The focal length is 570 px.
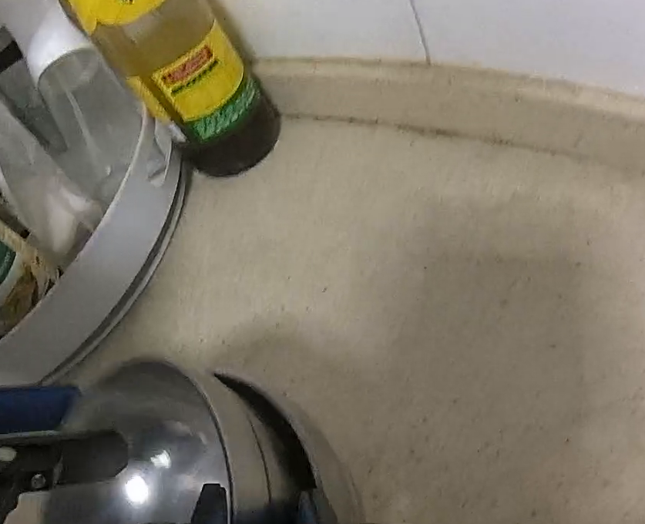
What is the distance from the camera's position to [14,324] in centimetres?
31.7

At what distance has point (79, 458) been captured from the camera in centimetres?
15.6

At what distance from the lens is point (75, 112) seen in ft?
1.168

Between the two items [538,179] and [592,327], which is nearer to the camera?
[592,327]

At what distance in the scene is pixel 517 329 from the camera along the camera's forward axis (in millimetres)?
263

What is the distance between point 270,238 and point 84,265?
0.365ft

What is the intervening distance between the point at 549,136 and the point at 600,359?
0.438 ft

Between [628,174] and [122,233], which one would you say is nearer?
[628,174]

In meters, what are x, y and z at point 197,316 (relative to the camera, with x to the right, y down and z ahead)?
(-0.073, 0.031, 0.331)

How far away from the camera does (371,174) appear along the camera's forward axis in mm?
350

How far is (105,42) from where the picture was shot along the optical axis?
11.62 inches

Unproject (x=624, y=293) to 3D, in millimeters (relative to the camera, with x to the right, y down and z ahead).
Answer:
(149, 10, 255)

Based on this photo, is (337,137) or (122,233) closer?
(122,233)

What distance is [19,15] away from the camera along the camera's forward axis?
0.353 meters

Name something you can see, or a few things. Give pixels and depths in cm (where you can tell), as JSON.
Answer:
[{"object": "white round condiment rack", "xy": [128, 233], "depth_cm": 33.2}, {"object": "bowl", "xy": [167, 457]}]

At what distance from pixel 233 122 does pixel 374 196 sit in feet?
0.330

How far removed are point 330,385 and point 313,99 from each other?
7.94 inches

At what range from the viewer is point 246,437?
13.6 centimetres
